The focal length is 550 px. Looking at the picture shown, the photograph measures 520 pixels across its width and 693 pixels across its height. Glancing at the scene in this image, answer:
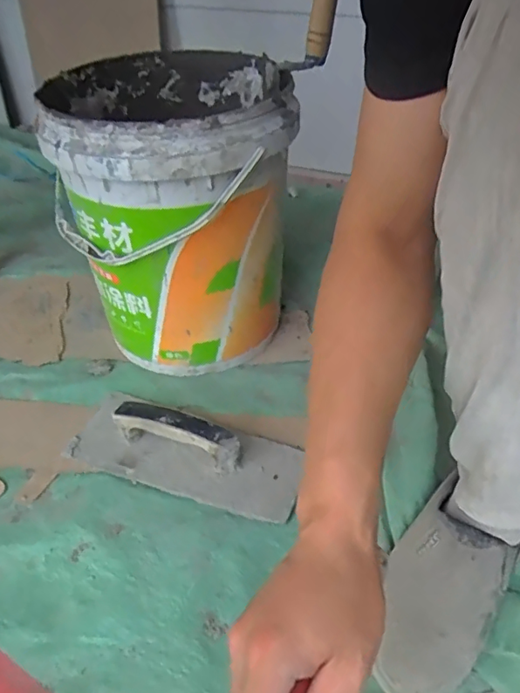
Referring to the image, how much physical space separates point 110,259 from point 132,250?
0.097 feet

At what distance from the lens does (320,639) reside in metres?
0.31

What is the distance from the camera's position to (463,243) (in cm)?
32.2

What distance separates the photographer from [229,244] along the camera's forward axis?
0.69 metres

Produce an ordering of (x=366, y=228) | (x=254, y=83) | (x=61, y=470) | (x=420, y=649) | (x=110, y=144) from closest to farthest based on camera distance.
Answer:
(x=366, y=228)
(x=420, y=649)
(x=110, y=144)
(x=61, y=470)
(x=254, y=83)

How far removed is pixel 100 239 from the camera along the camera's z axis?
2.300 ft

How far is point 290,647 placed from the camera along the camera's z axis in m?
0.30

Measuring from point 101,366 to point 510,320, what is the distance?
0.62 m

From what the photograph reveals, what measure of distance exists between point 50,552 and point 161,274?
0.34 metres

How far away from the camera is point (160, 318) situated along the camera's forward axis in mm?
745

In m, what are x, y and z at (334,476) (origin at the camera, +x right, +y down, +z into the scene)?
(0.051, 0.088, 0.373)

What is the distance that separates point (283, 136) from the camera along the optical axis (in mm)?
650

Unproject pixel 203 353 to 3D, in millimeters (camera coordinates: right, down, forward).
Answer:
(-81, 9, 789)

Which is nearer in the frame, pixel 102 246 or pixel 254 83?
pixel 102 246

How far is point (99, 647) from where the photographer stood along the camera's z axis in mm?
520

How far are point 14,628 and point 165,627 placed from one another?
0.15 metres

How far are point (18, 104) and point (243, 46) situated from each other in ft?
4.35

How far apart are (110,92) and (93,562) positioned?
673mm

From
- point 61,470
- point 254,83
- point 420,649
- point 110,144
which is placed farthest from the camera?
point 254,83

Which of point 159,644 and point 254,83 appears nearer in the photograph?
point 159,644

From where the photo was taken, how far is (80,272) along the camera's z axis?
3.388ft

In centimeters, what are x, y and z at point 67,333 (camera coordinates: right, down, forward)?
(-31.8, -2.1, 90.6)
